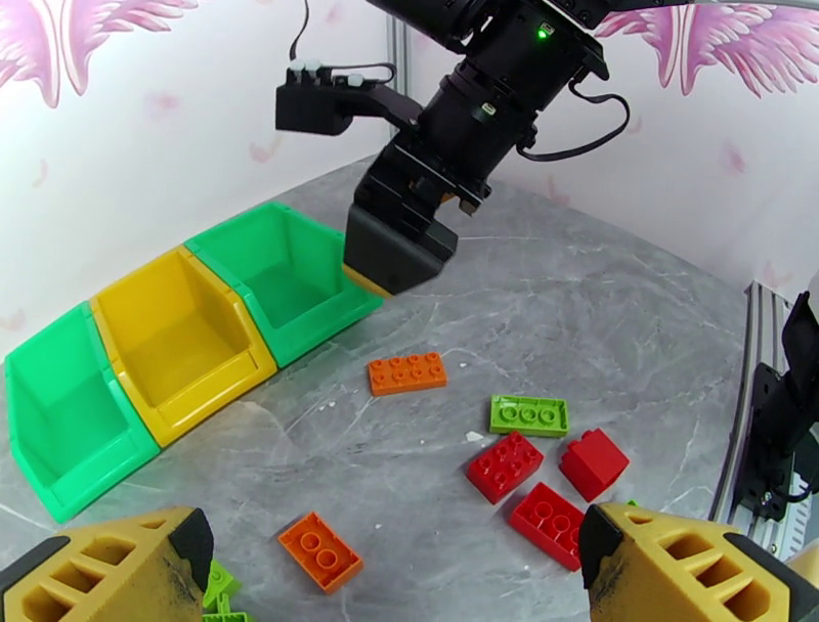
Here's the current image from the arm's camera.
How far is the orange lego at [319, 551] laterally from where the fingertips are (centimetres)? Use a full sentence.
To line the gripper up with the orange lego at [319, 551], it needs to move 5.0 centimetres left.
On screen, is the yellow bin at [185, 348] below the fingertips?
No.
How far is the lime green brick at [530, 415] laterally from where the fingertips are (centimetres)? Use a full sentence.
To line the gripper up with the lime green brick at [530, 415], it needs to move 10.7 centimetres right.
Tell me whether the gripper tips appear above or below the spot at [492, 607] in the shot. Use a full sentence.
The gripper tips appear above the spot at [492, 607] in the shot.
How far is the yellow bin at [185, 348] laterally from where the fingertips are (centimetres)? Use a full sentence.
To line the gripper up with the yellow bin at [185, 348], it needs to move 21.6 centimetres left.
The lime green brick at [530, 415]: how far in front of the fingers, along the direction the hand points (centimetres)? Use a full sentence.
Measured along the approach axis, the fingertips are short of the lime green brick at [530, 415] by 20.0 centimetres.
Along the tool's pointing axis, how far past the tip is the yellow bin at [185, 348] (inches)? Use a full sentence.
Depth-wise, along the approach, the yellow bin at [185, 348] lies in front of the fingers by 11.2 inches.
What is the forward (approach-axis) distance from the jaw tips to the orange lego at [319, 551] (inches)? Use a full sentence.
In the pointing direction, the distance still to close between the jaws and the orange lego at [319, 551] is 3.5 inches.
